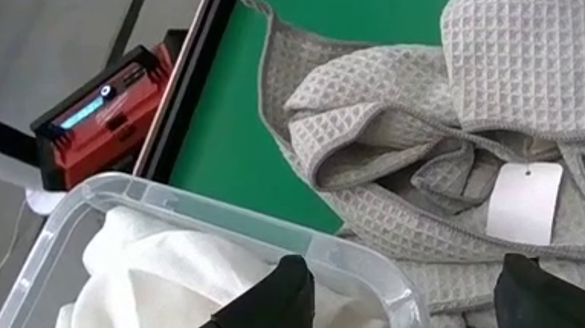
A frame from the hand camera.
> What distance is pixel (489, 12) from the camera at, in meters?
0.28 m.
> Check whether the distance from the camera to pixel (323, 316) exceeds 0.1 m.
Yep.
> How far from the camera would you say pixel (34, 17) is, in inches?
97 in.
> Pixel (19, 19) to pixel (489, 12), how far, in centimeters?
269 cm.
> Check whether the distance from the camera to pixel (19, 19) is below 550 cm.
Yep.
